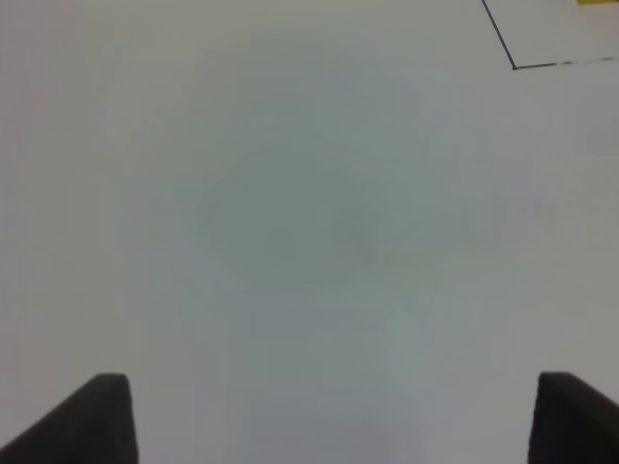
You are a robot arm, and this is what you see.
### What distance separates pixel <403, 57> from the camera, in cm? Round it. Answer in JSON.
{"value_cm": 53}

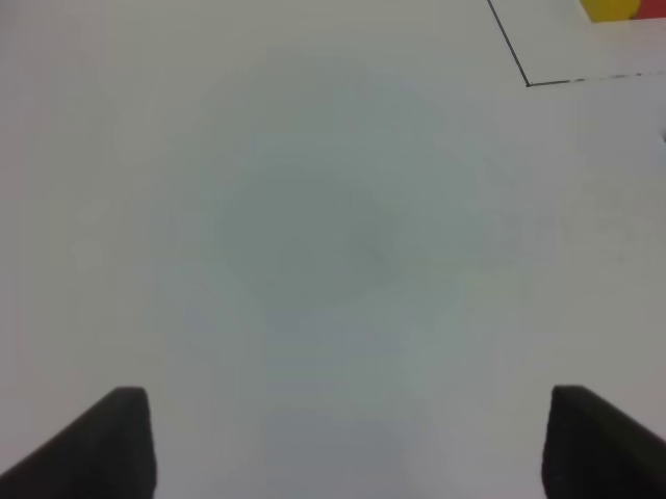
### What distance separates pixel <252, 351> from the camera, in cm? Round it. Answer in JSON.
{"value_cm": 38}

